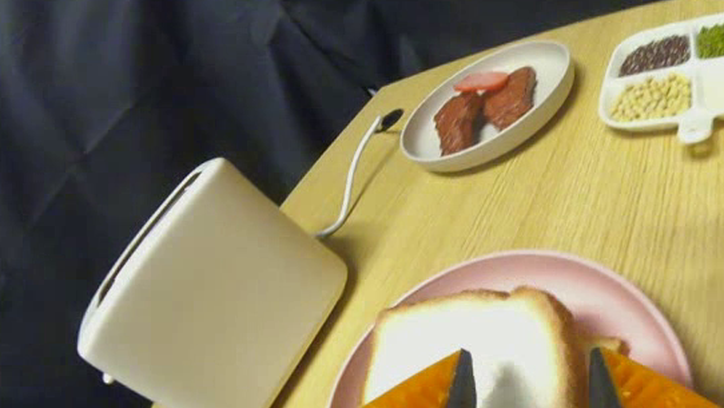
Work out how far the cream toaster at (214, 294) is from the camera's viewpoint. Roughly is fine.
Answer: about 12 in
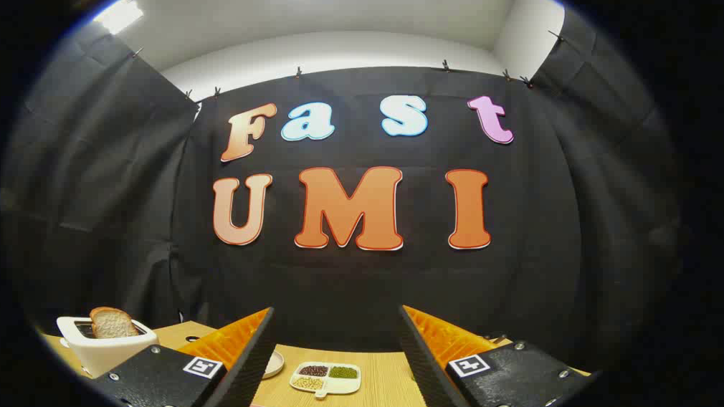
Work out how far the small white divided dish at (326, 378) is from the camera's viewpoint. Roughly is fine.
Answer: about 15 in
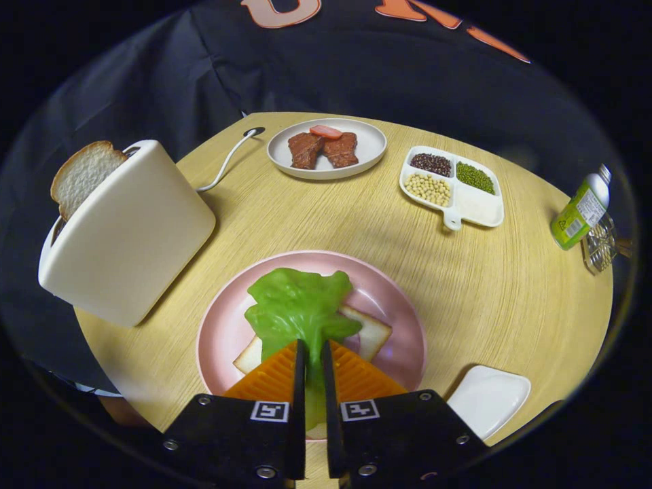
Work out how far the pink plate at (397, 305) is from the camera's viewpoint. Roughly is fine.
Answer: about 7 in
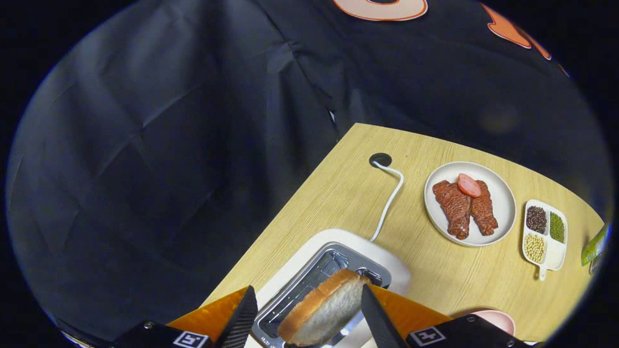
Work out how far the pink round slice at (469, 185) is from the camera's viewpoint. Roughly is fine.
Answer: about 13 in
